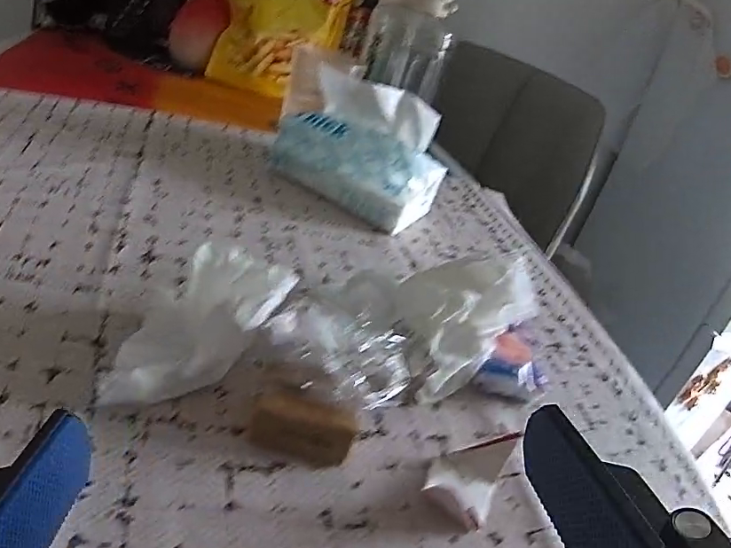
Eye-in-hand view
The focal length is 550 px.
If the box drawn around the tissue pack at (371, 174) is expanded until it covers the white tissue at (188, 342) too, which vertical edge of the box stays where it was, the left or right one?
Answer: right
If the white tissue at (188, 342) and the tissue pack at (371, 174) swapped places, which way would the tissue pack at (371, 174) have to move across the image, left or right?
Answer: left
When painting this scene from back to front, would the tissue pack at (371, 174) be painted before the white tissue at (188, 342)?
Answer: yes
